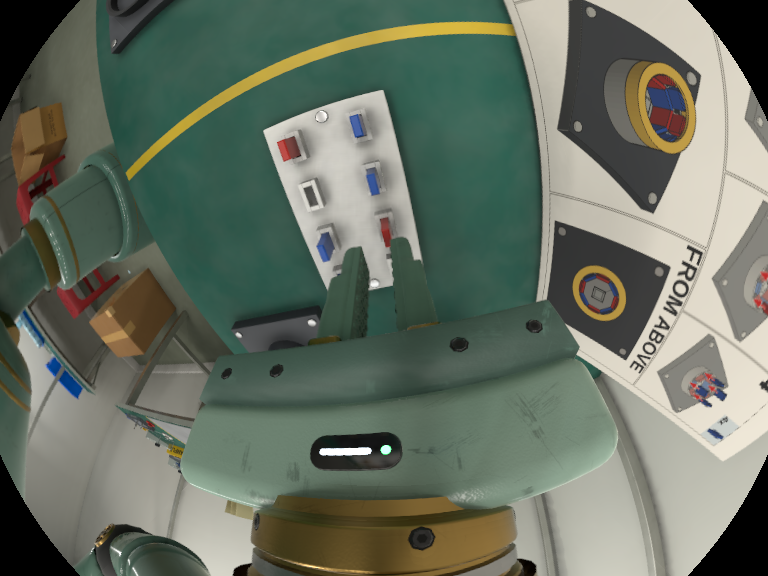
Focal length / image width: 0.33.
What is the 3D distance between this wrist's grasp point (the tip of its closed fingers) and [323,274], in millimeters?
73

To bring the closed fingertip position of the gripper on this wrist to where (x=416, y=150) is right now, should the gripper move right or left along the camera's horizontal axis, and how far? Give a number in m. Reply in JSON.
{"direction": "right", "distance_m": 0.025}

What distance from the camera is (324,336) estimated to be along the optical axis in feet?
0.297

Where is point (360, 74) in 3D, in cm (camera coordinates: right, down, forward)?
(-1.5, -13.9, 12.3)

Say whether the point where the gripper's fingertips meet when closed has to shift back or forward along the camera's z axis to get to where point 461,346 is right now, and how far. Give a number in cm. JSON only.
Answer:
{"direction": "back", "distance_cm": 9.4}

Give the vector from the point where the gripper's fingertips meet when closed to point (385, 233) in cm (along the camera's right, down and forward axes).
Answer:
(0.4, -1.5, 0.4)

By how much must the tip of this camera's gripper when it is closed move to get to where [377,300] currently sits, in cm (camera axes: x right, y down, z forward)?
(-0.3, 3.1, 8.3)

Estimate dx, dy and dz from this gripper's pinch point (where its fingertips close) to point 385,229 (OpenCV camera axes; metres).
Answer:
(0.004, -0.017, 0.003)

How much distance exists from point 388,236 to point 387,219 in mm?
17

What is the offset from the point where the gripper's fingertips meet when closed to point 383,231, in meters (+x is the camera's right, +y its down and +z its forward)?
(0.002, -0.016, 0.003)

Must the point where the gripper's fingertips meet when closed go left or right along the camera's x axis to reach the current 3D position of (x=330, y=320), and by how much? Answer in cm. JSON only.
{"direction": "left", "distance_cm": 1.8}

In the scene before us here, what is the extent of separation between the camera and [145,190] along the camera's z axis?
15.2 centimetres

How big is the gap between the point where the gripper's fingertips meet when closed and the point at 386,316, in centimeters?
10.6

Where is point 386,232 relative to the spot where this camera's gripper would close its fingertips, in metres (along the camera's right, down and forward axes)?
(0.004, -0.016, 0.004)

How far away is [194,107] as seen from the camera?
4.72 inches

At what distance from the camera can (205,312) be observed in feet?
0.798

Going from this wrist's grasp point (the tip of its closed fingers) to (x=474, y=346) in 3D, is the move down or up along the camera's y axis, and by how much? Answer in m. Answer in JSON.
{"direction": "down", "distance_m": 0.033}

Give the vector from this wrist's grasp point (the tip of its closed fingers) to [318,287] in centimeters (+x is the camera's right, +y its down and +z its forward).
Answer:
(-5.7, 1.9, 7.3)
